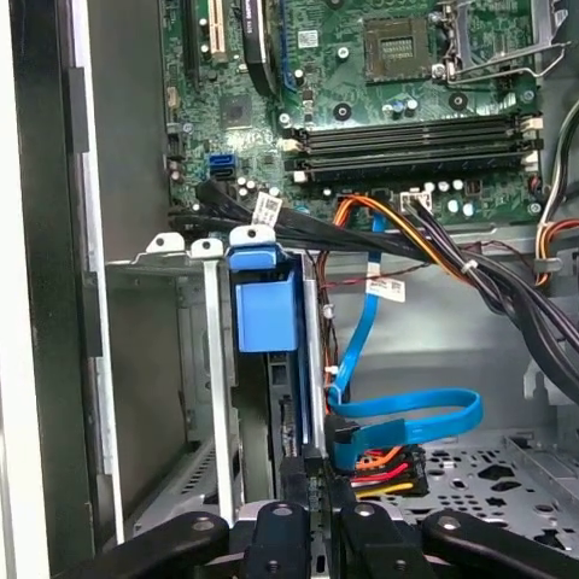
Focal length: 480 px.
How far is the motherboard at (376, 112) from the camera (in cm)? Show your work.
Real size ~ 24.4 cm
Endpoints: (167, 112), (537, 112)
Size in pixels = 537 - 167 = 370 px
Distance from the camera = focal length * real size / size in pixels = 480 * 24.4 / 370 = 31.7 cm
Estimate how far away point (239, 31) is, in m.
0.323
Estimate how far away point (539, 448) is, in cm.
31.6
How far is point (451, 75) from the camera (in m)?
0.306
